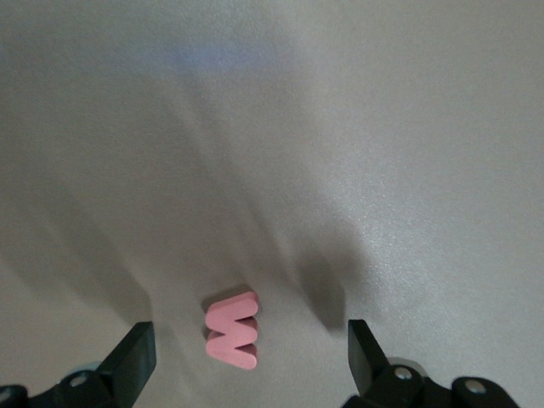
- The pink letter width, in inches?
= 0.8
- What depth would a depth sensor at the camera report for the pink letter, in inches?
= 5.8
